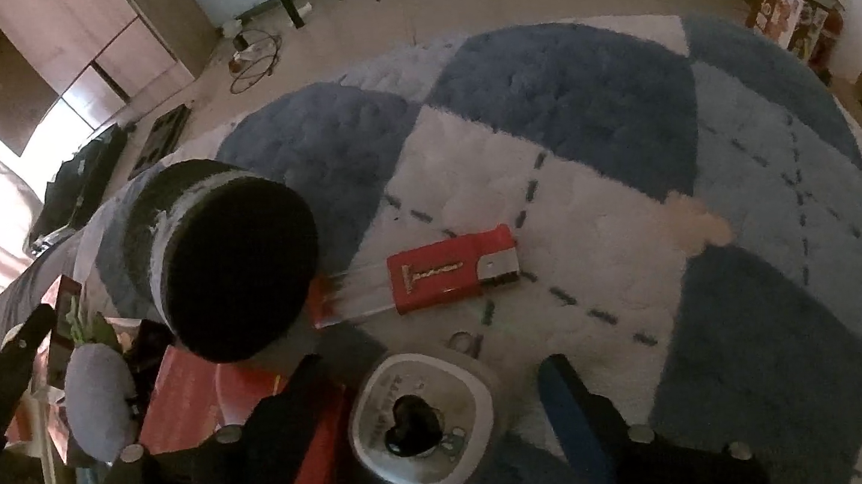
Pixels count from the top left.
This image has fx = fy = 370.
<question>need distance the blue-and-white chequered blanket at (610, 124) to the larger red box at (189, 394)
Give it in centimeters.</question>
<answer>25.8 centimeters.</answer>
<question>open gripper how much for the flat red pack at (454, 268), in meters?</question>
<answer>0.026 meters.</answer>
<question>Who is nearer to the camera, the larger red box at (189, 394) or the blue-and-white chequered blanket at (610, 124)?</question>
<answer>The larger red box.</answer>
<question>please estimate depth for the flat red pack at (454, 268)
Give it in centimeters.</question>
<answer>15.7 centimeters.</answer>
